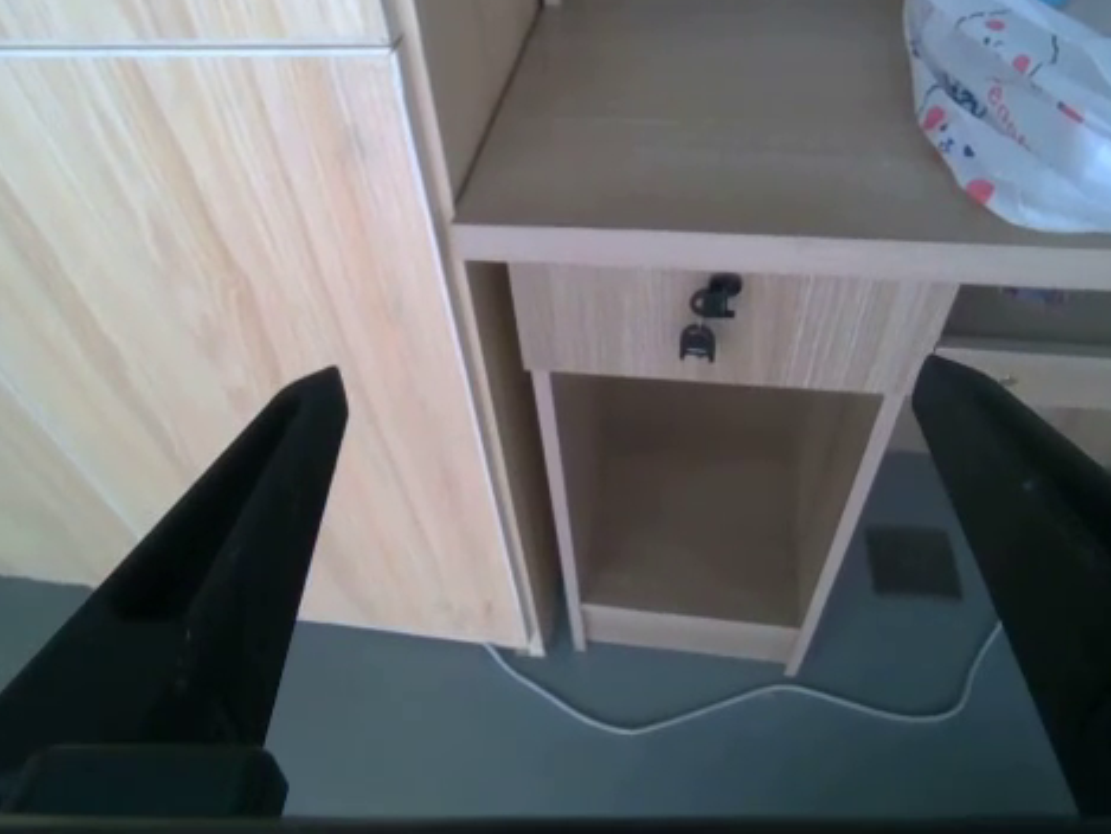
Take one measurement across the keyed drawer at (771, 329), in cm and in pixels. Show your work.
Actual size ≈ 28.0 cm
Endpoints: (517, 313), (935, 340)
Apparent size = √((935 - 517)² + (340 - 313)²) = 419 px
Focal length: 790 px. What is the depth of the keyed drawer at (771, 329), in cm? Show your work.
Distance from the camera = focal length · actual size / apparent size = 790 · 28.0 / 419 = 52.8 cm
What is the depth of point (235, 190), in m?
0.490
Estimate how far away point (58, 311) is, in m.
0.600
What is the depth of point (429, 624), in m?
0.918
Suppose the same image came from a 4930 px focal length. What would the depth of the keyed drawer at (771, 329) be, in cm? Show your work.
Distance from the camera = focal length · actual size / apparent size = 4930 · 28.0 / 419 = 329.5 cm
